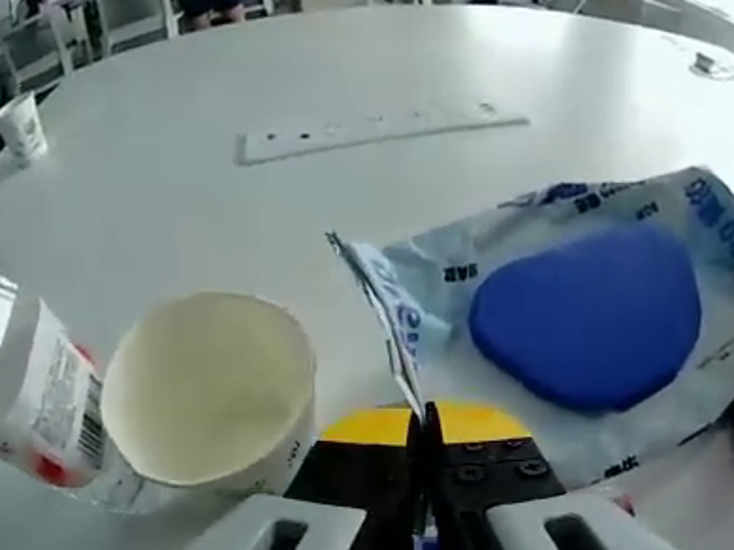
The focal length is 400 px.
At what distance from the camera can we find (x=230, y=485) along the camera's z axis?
0.344 feet

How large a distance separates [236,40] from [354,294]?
626mm

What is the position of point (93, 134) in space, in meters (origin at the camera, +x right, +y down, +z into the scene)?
(-0.360, -0.166, 0.402)

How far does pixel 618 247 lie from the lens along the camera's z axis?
151mm

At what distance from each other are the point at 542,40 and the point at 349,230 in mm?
627

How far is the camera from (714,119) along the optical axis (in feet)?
1.390

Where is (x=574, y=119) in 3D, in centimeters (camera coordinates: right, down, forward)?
(23.5, -17.4, 38.4)

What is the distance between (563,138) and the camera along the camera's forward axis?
35.3 centimetres

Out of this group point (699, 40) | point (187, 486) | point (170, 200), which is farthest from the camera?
point (699, 40)

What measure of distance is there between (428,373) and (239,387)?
7.2 cm

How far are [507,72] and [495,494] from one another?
0.547m

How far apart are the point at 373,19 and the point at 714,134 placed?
649 mm

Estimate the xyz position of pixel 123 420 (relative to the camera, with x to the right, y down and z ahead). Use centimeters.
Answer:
(-8.1, 4.9, 10.7)

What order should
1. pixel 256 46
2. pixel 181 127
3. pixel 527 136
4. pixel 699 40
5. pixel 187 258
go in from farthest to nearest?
pixel 699 40 > pixel 256 46 > pixel 181 127 > pixel 527 136 > pixel 187 258

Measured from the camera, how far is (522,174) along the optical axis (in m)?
0.311

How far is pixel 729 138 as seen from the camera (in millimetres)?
382

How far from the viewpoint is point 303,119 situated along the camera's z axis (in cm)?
38.2

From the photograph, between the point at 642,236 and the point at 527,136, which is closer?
the point at 642,236

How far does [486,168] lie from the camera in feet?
1.041

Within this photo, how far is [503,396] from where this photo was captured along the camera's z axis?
0.447ft

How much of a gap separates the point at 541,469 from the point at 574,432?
7.3 centimetres

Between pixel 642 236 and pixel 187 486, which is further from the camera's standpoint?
pixel 642 236
